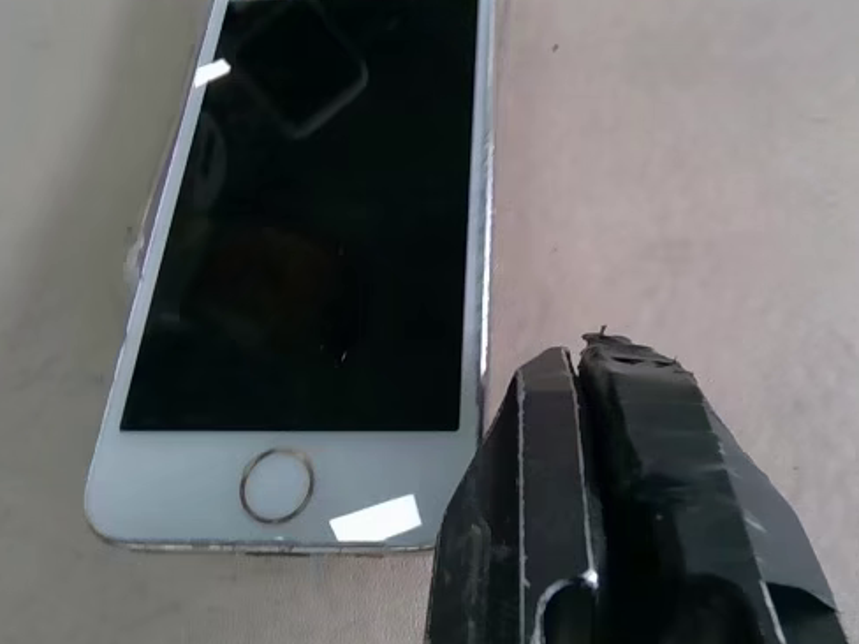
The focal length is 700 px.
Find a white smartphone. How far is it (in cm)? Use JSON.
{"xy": [296, 398], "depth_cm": 10.7}
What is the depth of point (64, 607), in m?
0.110
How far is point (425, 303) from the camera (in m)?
0.112
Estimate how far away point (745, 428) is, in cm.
12.1
